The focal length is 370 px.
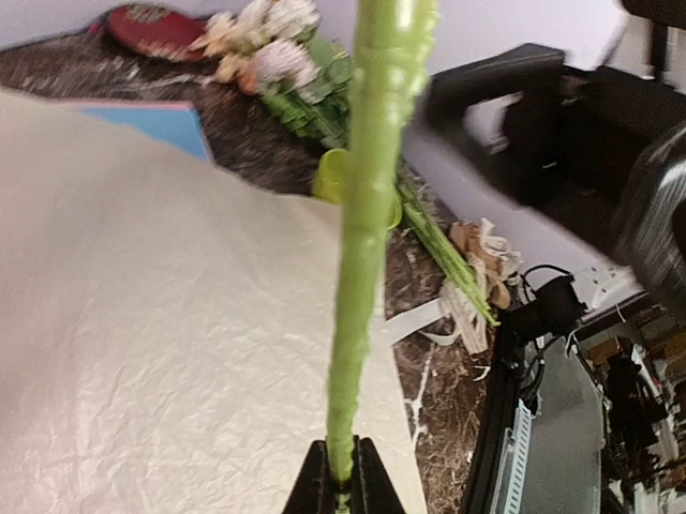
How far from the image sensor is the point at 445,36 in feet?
1.88

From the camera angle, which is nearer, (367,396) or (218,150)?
(367,396)

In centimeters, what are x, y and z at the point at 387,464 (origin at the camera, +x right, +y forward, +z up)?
(4.8, 29.4, -18.5)

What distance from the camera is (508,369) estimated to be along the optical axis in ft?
1.65

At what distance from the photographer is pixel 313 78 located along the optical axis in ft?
1.46

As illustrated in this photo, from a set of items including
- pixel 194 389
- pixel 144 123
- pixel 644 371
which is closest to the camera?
pixel 194 389

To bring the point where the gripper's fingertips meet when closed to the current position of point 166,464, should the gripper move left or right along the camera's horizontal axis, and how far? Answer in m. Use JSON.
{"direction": "left", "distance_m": 0.110}

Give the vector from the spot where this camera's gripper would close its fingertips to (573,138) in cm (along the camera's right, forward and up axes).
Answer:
(9.0, 2.3, 10.0)

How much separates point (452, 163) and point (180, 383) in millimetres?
641

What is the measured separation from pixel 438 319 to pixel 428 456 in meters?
0.18

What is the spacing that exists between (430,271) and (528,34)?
466 millimetres

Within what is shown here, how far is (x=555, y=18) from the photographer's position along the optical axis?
1.534 feet

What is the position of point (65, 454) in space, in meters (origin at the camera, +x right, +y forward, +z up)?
(-0.160, 0.157, -0.117)

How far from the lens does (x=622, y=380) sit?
2.71 m

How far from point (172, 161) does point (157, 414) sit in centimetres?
21.7

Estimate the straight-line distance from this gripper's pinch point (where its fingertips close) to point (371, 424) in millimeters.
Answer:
241

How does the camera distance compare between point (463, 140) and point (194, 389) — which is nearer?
point (463, 140)

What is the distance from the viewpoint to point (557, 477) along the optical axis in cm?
45.8

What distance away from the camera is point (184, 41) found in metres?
0.42

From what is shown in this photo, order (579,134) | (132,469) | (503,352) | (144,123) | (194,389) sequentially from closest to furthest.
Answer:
(579,134)
(132,469)
(194,389)
(144,123)
(503,352)

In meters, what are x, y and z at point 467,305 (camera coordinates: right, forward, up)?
(0.201, 0.524, -0.071)

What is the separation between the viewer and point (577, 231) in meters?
0.12

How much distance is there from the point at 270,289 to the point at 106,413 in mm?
174

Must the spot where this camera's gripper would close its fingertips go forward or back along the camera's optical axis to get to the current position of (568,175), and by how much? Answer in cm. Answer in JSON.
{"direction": "forward", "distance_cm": 2.9}

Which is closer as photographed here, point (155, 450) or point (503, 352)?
point (155, 450)

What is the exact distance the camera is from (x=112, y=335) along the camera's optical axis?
0.21m

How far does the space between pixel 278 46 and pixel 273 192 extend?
0.19 m
